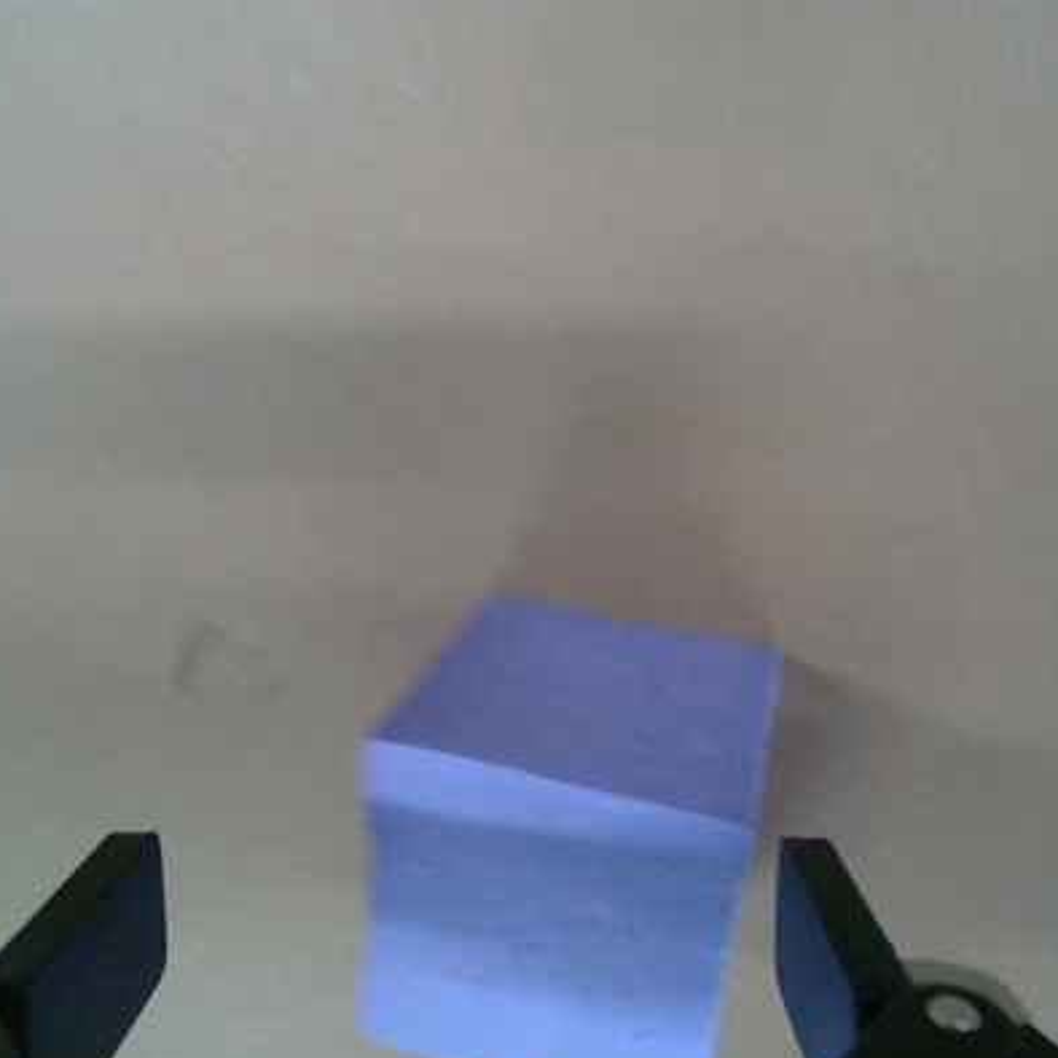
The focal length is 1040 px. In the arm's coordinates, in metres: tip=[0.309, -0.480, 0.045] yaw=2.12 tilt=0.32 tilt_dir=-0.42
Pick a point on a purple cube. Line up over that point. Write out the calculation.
Purple cube: at (567, 879)
Where the gripper would land: (469, 896)
Offset right in the image ≈ 0.018 m
Offset up in the image ≈ 0.011 m
Image right, in the arm's axes = (cos(yaw), sin(yaw)) = (cos(2.12), sin(2.12)) = (-0.522, 0.853)
Image up, in the arm's axes = (-sin(yaw), cos(yaw)) = (-0.853, -0.522)
Move = offset right × image right + offset up × image up = 0.018 × (-0.522, 0.853) + 0.011 × (-0.853, -0.522) = (-0.019, 0.010) m
New position = tip + move = (0.309, -0.480) + (-0.019, 0.010) = (0.290, -0.470) m
Length of the move = √((-0.019)² + 0.010²) = 0.021 m
Lined up already (within 0.02 m)? 0.021 ≥ 0.02, so no
